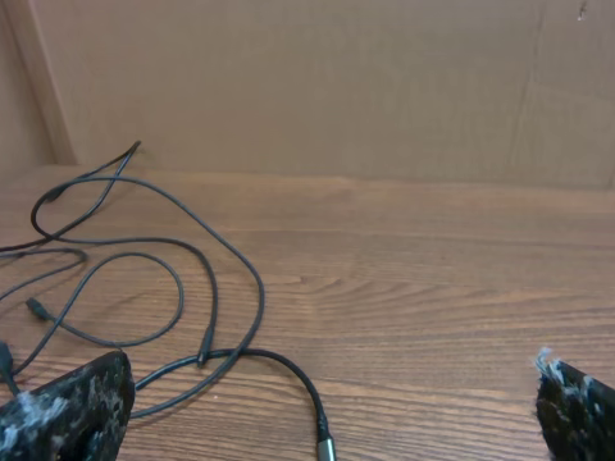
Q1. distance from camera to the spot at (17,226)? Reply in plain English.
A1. It's about 529mm away.

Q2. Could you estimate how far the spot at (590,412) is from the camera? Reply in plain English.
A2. 73mm from the camera.

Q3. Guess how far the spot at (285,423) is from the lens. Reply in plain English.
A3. The camera is 274mm from the spot at (285,423).

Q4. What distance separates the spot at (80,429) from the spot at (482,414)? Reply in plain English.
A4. 260mm

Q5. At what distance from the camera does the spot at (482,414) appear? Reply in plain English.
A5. 267mm, roughly.

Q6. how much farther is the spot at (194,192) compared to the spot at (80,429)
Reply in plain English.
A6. Roughly 512mm farther from the camera.

